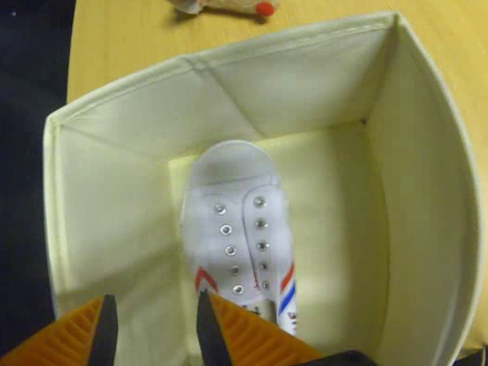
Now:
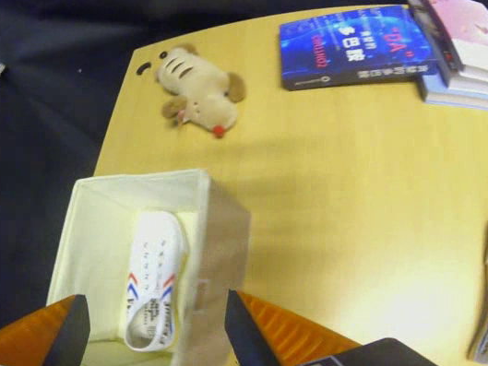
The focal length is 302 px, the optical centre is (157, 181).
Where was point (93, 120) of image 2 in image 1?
[41, 70]
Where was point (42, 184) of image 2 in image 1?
[1, 166]
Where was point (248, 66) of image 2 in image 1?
out of view
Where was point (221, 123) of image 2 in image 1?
[267, 0]
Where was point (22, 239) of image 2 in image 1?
out of view
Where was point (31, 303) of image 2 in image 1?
[38, 317]
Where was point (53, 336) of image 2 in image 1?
on the gripper
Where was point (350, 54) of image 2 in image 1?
out of view
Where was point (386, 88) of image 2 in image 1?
out of view
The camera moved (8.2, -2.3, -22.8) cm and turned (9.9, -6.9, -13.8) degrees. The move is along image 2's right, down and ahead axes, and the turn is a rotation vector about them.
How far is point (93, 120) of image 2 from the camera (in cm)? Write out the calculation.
Match in image 1: (41, 70)
Lens distortion: too large to triangulate
Estimated depth ≈ 109.0 cm
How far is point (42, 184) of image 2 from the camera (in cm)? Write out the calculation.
Match in image 1: (1, 166)
Lens distortion: too large to triangulate
Estimated depth ≈ 96.8 cm
